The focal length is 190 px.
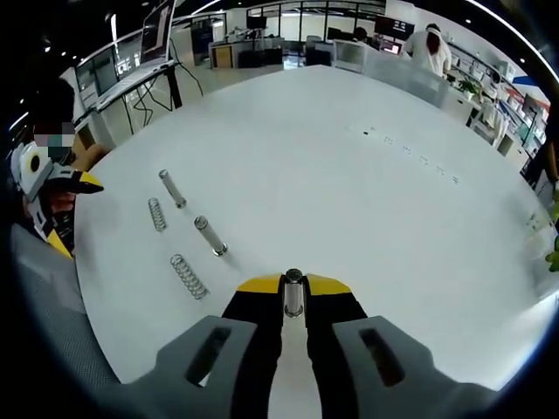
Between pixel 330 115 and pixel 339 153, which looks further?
pixel 330 115

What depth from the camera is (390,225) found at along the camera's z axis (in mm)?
214

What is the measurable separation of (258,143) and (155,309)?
1.021 feet

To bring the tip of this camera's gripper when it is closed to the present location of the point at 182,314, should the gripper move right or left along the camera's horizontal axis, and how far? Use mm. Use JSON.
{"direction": "left", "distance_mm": 106}

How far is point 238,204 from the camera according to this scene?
0.234 metres

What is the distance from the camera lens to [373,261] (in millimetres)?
182

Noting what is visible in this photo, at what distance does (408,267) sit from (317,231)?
121 mm

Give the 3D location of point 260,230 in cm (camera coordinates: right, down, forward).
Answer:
(-2.9, 3.3, 20.9)

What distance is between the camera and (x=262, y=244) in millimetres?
197

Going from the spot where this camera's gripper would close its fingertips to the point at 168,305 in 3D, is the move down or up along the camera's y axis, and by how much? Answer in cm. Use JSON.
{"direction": "down", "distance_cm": 4.6}

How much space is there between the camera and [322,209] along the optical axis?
0.231 meters

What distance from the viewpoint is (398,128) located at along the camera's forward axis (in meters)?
0.403

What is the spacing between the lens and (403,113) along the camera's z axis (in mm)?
482

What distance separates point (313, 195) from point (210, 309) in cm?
18.7

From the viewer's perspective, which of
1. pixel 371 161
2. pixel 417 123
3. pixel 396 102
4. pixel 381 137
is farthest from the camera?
pixel 396 102

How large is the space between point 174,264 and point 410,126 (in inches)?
25.05

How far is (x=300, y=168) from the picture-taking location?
285 millimetres

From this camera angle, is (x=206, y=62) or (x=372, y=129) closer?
(x=372, y=129)

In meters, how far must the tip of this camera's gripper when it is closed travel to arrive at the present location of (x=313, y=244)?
0.078

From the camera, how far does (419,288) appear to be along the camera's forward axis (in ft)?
0.504

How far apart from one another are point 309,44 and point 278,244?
4.226 meters

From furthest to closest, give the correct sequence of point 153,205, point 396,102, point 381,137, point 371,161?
1. point 396,102
2. point 381,137
3. point 371,161
4. point 153,205

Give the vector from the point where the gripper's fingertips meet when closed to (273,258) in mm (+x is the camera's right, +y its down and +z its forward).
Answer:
(-17, -3, 61)

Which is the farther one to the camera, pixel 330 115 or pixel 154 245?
pixel 330 115

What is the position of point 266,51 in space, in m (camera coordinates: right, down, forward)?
(-0.447, -3.501, 3.235)

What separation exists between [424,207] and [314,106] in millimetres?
361

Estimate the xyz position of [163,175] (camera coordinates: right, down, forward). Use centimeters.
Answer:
(-14.8, -3.1, 18.8)
